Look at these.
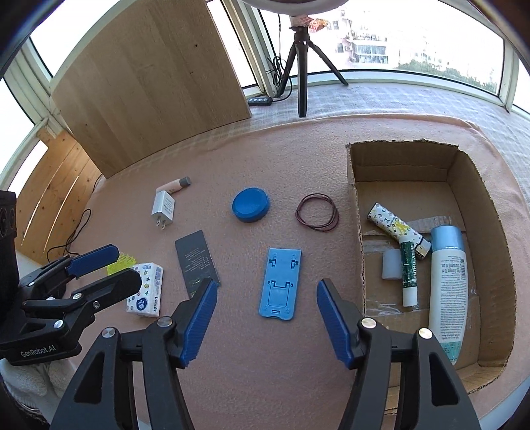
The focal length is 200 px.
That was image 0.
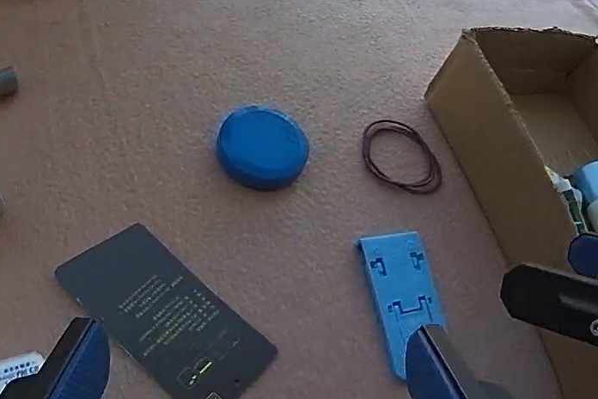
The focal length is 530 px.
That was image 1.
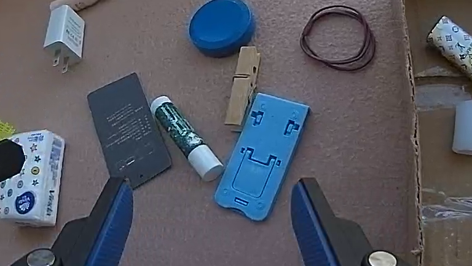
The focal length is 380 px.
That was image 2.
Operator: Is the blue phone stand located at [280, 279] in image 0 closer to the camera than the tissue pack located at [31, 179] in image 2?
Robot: Yes.
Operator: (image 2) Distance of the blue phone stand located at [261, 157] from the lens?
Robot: Around 22.7 centimeters.
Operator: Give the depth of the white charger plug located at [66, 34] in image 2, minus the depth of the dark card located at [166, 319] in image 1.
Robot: 9.3 centimeters.
